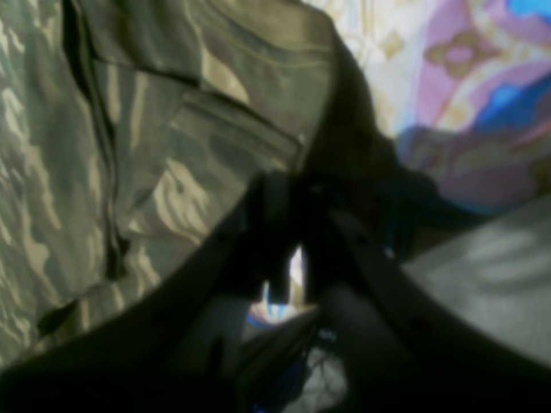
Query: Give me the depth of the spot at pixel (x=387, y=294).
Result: 6.2 centimeters
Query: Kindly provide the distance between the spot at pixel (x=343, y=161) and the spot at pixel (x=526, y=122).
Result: 5.7 centimeters
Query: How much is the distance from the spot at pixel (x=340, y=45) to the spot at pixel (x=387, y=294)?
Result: 9.3 centimeters
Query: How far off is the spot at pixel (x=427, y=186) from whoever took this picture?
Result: 11.1 centimeters
